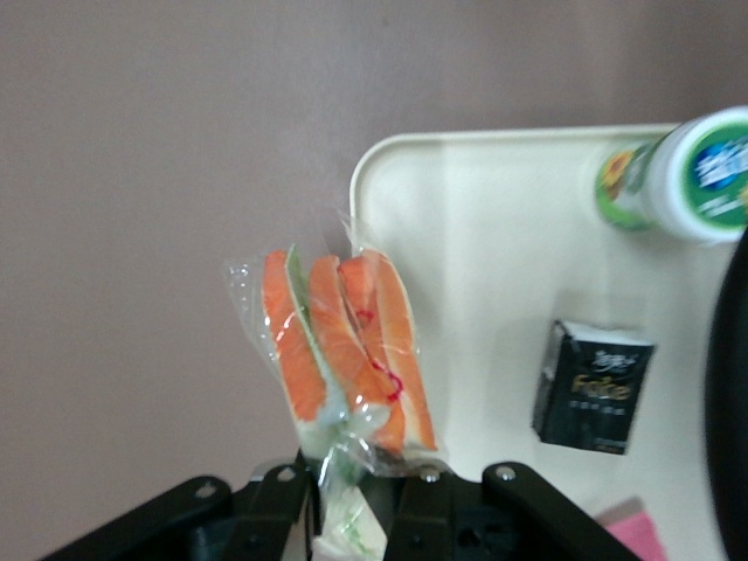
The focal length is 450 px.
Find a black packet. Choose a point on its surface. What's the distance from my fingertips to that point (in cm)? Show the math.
Where the fingertips would meet: pixel (350, 435), depth: about 15.5 cm
Black packet: pixel (594, 386), depth: about 25.7 cm
Forward = object depth - fingertip depth = 25.7 - 15.5 = 10.2 cm
Right of the fingertips: about 13.3 cm
Down from the fingertips: about 0.7 cm
Total distance = sqrt(forward^2 + right^2 + down^2) = sqrt(10.2^2 + 13.3^2 + 0.7^2) = 16.8 cm
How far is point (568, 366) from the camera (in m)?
0.257
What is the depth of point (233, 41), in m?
0.269
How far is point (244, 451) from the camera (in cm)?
31.2
